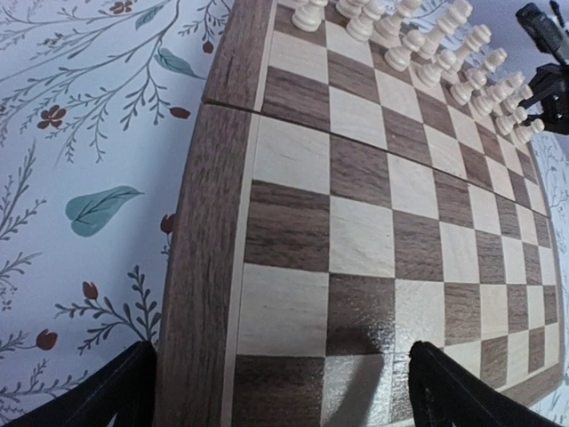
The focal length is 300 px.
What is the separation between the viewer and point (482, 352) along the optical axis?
4.61 inches

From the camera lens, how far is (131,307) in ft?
0.325

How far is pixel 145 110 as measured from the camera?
4.98 inches

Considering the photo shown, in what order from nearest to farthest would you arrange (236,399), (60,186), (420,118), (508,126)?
(236,399), (60,186), (420,118), (508,126)

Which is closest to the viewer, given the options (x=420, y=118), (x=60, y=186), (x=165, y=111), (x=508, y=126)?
(x=60, y=186)

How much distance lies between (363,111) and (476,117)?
0.381ft

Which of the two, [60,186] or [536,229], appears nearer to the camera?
[60,186]

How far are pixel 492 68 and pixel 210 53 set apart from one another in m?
0.213

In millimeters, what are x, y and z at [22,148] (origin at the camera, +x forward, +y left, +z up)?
(100, 116, 27)

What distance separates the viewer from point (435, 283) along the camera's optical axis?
0.389ft

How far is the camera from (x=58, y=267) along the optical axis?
0.305 feet

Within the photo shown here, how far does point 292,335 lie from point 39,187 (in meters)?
0.116

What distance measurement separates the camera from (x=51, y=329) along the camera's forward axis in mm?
85

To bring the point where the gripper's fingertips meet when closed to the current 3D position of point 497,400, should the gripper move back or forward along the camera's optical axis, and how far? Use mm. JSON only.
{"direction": "back", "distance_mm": 42}

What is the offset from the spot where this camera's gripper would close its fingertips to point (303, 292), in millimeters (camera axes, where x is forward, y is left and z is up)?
(4, -7, 24)

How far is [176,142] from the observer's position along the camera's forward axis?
0.127 m

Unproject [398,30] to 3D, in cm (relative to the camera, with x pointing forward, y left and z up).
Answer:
(17.1, -7.9, 12.1)

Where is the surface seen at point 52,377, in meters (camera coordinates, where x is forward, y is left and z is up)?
(0.078, 0.085, -0.063)

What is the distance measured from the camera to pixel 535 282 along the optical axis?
0.154 metres

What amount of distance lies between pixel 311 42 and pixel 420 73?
80mm

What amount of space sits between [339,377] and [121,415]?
2.93 inches

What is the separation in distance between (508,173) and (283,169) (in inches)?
7.00

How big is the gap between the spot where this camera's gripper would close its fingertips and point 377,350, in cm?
3.5

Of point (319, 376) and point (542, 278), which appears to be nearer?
point (319, 376)

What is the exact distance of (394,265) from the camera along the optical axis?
0.114m

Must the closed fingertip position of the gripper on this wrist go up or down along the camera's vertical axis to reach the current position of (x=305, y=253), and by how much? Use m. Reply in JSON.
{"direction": "up", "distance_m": 0.037}

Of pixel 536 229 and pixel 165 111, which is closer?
pixel 165 111
